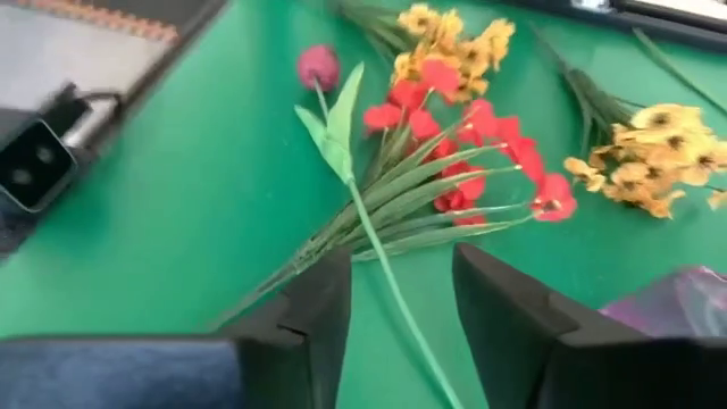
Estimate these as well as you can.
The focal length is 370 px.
Which way to the broad green leaf at <342, 109> from the tool tip, left or right?
left
To have my jaws aim straight at the broad green leaf at <342, 109>, which way in my camera view: up or down?
up
teleop check: sideways distance from claw to the green stem at <429, 358>?
right 2.8 cm
How far away does the broad green leaf at <342, 109> sit from the point where this was shot?
28.7 cm
